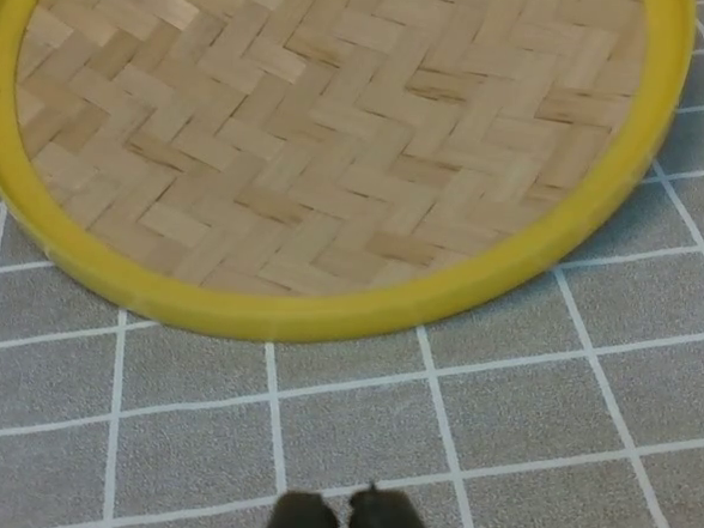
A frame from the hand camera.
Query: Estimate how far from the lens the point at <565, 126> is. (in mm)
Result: 363
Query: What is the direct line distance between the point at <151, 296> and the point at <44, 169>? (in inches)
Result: 2.6
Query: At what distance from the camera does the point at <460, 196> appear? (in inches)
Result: 13.9
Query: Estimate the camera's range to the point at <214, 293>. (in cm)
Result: 33.6
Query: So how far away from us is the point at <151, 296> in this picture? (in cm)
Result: 33.4
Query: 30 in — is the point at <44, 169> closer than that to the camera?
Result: yes
